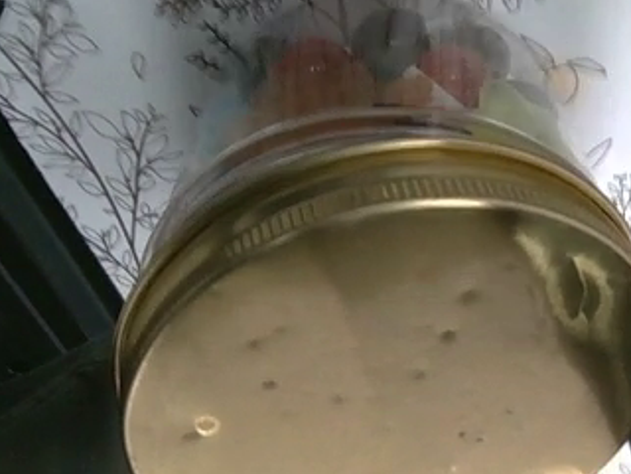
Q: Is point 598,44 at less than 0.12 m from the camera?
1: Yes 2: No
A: 2: No
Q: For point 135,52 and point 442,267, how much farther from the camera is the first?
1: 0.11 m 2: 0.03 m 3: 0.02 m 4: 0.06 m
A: 4: 0.06 m
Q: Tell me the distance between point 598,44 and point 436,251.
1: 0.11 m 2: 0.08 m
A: 2: 0.08 m
